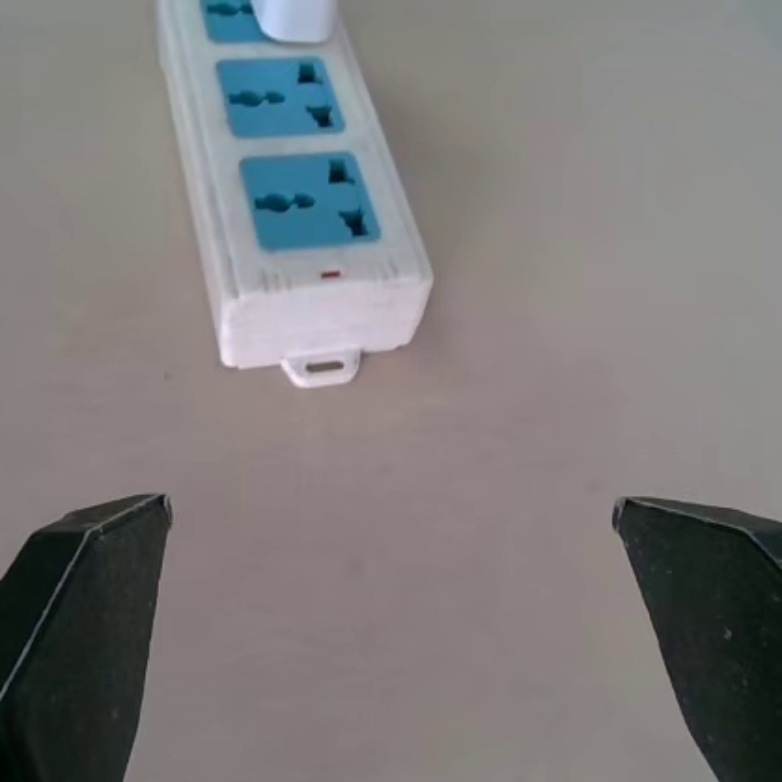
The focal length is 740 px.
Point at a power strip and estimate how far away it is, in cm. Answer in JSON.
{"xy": [316, 269], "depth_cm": 19.1}
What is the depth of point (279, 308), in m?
0.19
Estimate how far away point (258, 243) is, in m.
0.19
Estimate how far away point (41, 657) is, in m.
0.06
